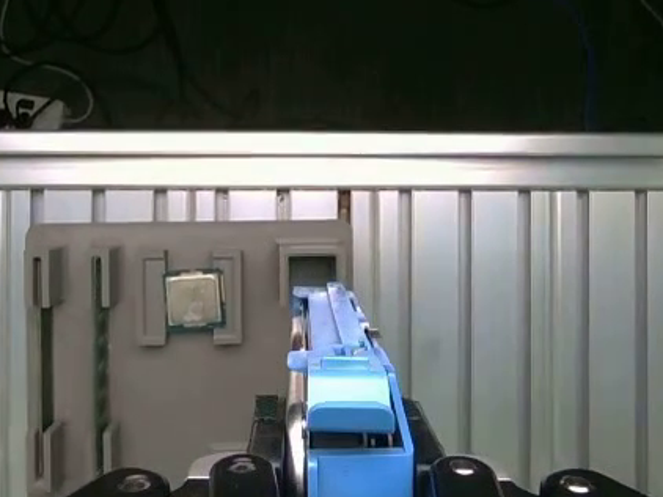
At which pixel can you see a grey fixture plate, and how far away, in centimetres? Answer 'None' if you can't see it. 194,411, 39.3 centimetres
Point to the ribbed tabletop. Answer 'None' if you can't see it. 583,318
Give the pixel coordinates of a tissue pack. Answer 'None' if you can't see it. None
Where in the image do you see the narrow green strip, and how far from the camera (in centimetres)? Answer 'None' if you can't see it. 101,346, 38.2 centimetres
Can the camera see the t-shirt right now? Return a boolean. False
